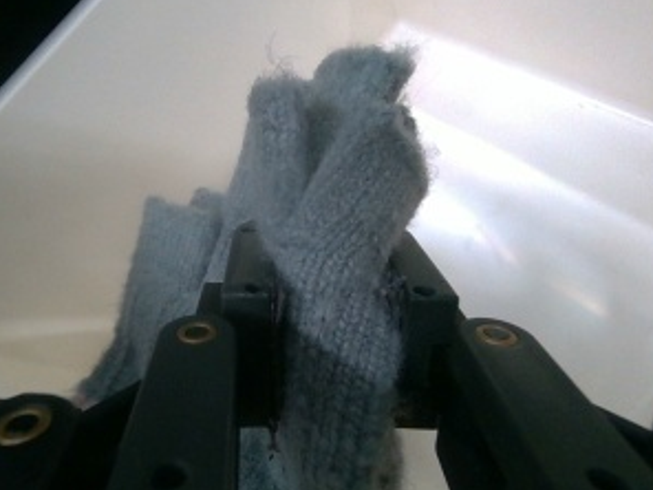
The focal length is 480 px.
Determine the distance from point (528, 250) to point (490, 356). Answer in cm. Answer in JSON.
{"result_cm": 16.9}
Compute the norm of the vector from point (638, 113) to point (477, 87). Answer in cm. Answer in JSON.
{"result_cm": 7.1}
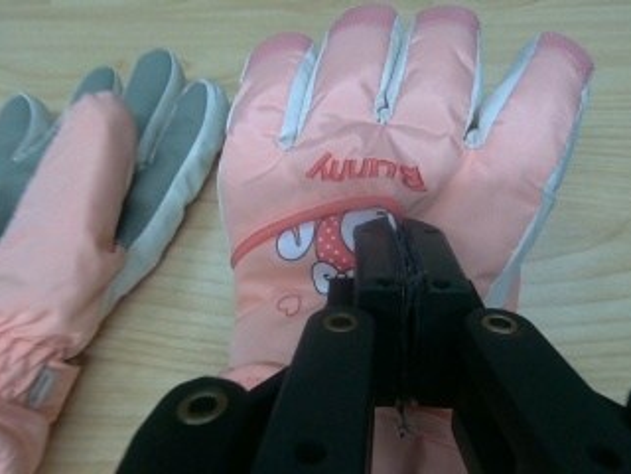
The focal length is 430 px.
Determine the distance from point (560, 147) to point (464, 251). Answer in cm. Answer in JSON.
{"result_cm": 4.3}
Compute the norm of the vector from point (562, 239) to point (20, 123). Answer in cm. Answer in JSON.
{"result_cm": 26.3}
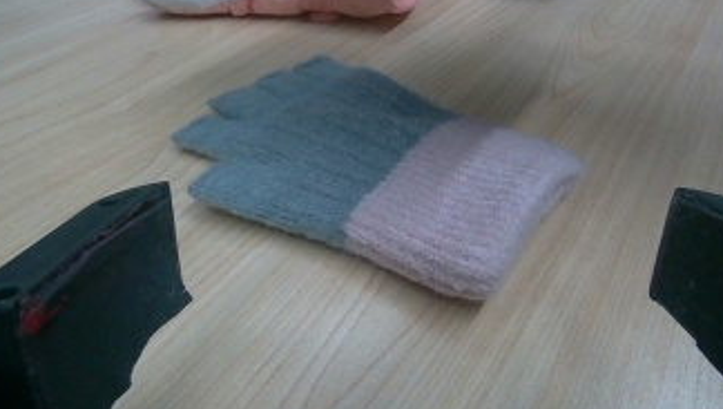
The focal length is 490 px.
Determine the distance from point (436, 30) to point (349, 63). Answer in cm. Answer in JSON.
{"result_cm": 6.7}
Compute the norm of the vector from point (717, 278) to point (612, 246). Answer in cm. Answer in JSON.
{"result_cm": 9.2}
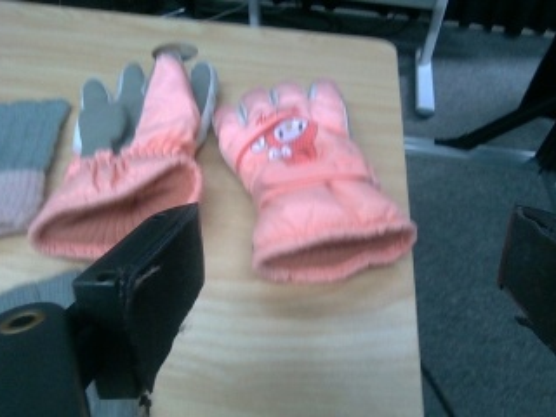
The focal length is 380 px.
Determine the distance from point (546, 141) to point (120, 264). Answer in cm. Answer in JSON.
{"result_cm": 140.4}
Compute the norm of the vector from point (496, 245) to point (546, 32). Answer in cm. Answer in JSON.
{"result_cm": 151.1}
